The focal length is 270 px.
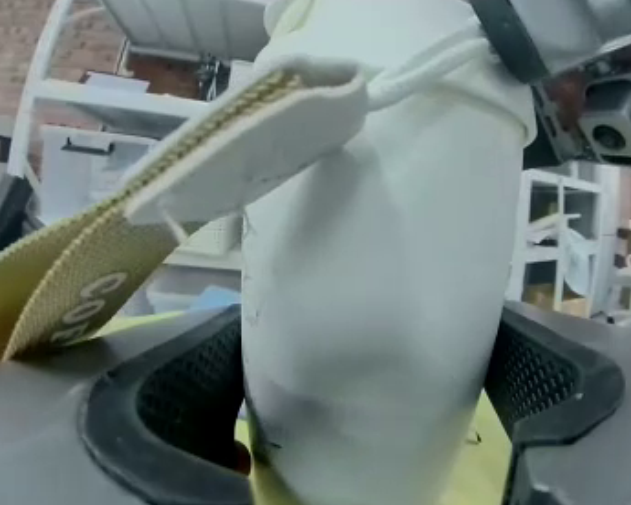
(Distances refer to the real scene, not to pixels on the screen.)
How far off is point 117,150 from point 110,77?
49.5cm

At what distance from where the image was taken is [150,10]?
0.737 m

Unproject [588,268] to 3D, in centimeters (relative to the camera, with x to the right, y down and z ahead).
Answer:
(162.5, 21.3, 125.8)

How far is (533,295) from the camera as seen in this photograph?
55.27 inches

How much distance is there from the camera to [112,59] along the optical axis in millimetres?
1108

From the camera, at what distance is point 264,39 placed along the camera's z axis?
92.5cm

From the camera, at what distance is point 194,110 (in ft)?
2.329

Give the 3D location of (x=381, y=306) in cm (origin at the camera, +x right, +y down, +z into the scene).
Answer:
(1.2, 1.1, 5.4)

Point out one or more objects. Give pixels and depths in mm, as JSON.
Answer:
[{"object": "white bottle", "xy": [381, 257], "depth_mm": 51}]

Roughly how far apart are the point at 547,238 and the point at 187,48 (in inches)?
89.86

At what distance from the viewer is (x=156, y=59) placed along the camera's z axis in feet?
3.739

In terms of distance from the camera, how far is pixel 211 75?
76.0cm

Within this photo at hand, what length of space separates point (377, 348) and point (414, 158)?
39 mm

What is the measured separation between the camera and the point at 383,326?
2.19 inches

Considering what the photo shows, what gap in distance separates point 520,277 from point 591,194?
101.8cm
